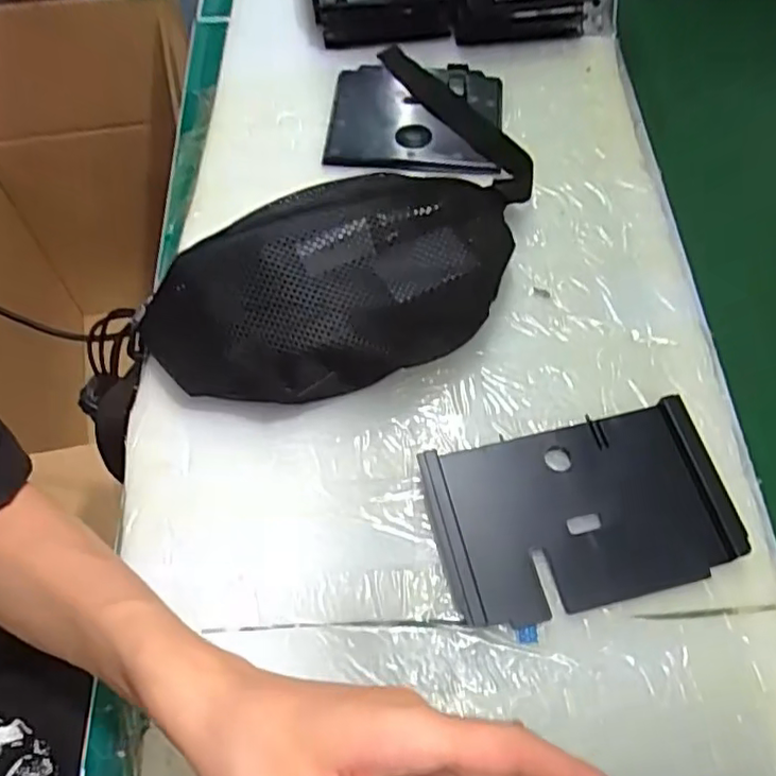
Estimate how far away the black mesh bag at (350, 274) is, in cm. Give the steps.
Endpoints: (142, 350), (509, 227)
Actual size ≈ 26.9 cm
Size in the image = √((509 - 142)² + (350 - 227)²) = 387 px
Focal length ≈ 640 px
Depth = focal length · actual size / size in the image = 640 · 26.9 / 387 = 44.5 cm
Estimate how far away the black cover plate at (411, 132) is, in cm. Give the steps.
Endpoints: (330, 112), (501, 121)
Actual size ≈ 15.8 cm
Size in the image = √((501 - 330)² + (121 - 112)²) = 171 px
Depth = focal length · actual size / size in the image = 640 · 15.8 / 171 = 59.1 cm
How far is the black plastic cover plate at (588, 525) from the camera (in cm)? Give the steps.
Endpoints: (437, 550), (719, 475)
Actual size ≈ 19.1 cm
Size in the image = √((719 - 437)² + (550 - 475)²) = 292 px
Depth = focal length · actual size / size in the image = 640 · 19.1 / 292 = 41.9 cm
